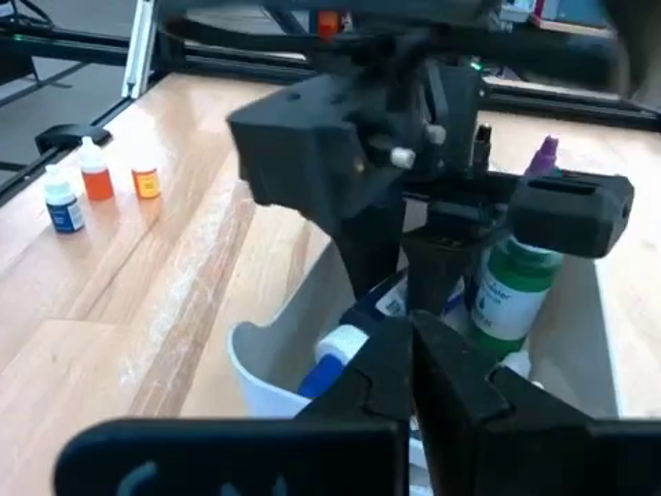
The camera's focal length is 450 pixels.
Question: Relative to the camera, is point (265, 128) nearer than point (603, 104)?
Answer: Yes

Question: How far are point (265, 128) and point (254, 236) from each other in centimetres?
Answer: 21.5

Question: What's the 3D distance point (186, 396) to point (430, 108) in centimetres?
Answer: 18.5

Question: What's the depth of point (444, 200) in this frame in centimetres?
Answer: 18.5

Question: Depth estimate for point (159, 110), please. I need it in centimetres.
Answer: 53.1

Question: What's the distance to point (254, 236) from the camera position in centimetres?
Answer: 35.1

